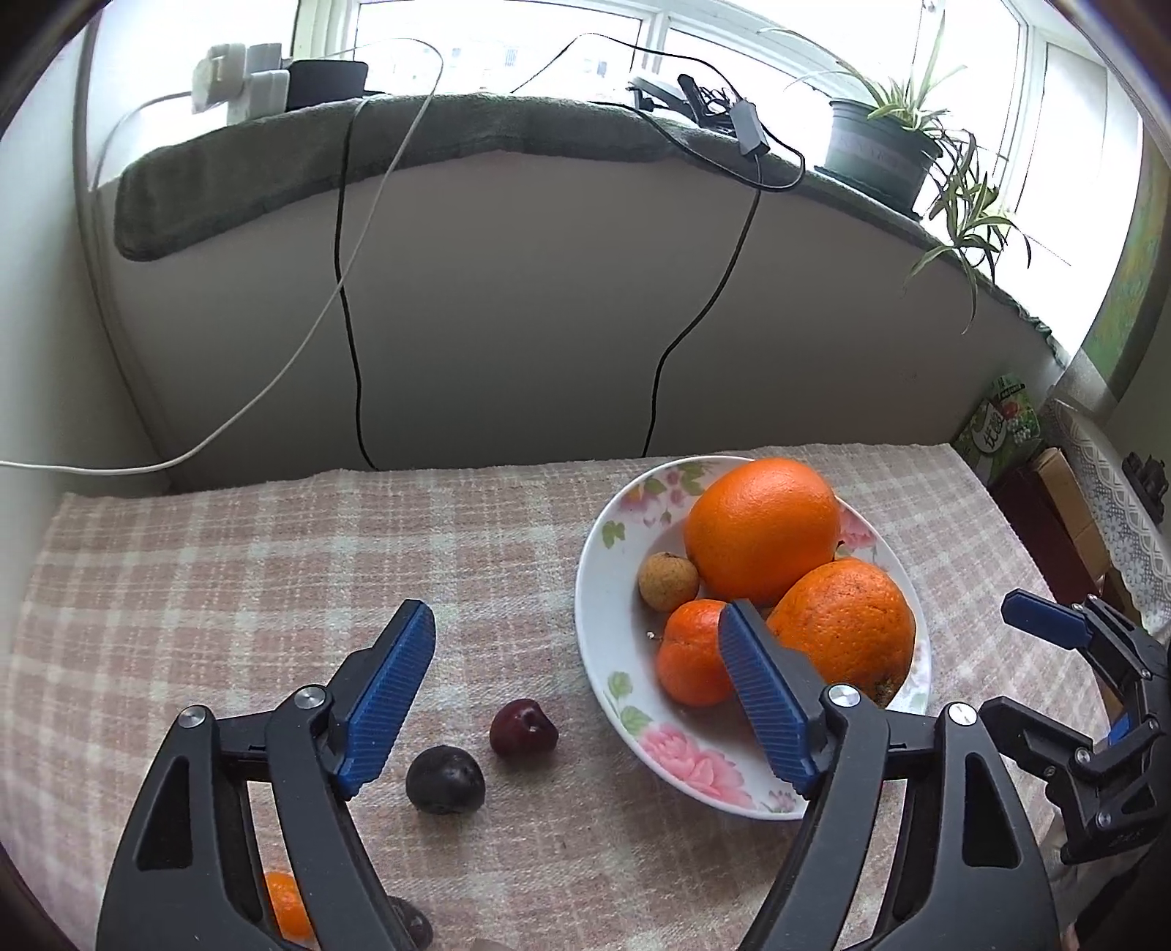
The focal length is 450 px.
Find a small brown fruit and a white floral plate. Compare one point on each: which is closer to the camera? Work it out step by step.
Small brown fruit: at (668, 579), depth ≈ 17.1 cm
White floral plate: at (709, 754), depth ≈ 13.5 cm
Depths: 13.5 < 17.1
Closer to the camera: white floral plate
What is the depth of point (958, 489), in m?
0.314
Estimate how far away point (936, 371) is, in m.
0.473
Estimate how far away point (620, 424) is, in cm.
40.3
